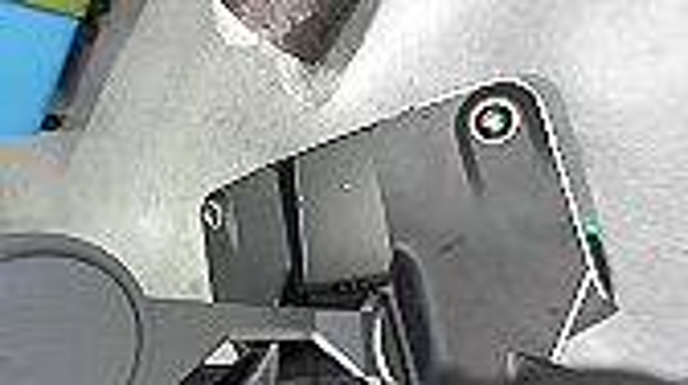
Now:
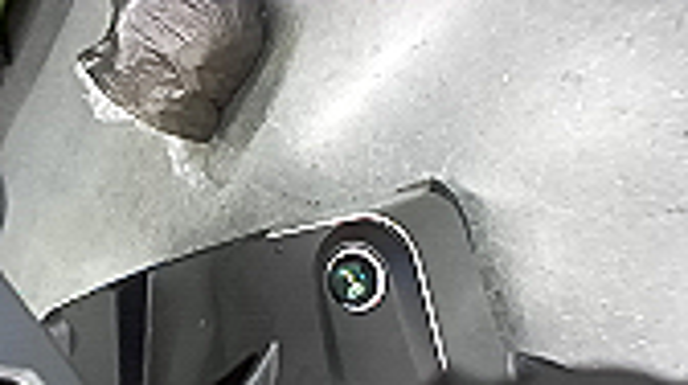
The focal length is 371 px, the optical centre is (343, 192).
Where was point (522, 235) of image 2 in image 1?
[597, 121]
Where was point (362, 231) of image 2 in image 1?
[497, 91]
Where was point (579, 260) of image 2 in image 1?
[646, 136]
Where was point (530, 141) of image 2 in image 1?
[609, 41]
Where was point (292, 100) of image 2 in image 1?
[390, 23]
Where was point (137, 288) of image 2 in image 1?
[287, 170]
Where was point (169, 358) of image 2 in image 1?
[320, 215]
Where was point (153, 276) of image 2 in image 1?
[300, 160]
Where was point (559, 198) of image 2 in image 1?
[632, 88]
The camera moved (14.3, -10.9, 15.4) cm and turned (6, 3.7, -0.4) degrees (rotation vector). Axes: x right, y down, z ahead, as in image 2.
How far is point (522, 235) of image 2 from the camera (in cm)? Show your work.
In image 1: (597, 121)
Lens distortion: small
Without the rotation = (597, 121) rotated by (-6, -3.7, 0.4) degrees = (560, 164)
Shift in y = 164 - 235 = -71 px
Pixels from centre = 164 - 192 = -28 px
Depth = (focal length × move down - pixels from centre × move ahead) / shift = (371 × (-10.9) - (-28) × 15.4) / (-71) = (-4043.9 - (-431.2)) / (-71) = -3612.7 / (-71) = 50.9 cm
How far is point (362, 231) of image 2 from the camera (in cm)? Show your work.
In image 1: (497, 91)
Lens distortion: small
Without the rotation = (497, 91) rotated by (-6, -3.7, 0.4) degrees = (467, 135)
Shift in x = 467 - 362 = 105 px
Pixels from centre = 467 - 343 = 124 px
Depth = (focal length × move right - pixels from centre × move ahead) / shift = (371 × 14.3 - 124 × 15.4) / 105 = (5305.3 - 1909.6) / 105 = 3395.7 / 105 = 32.3 cm
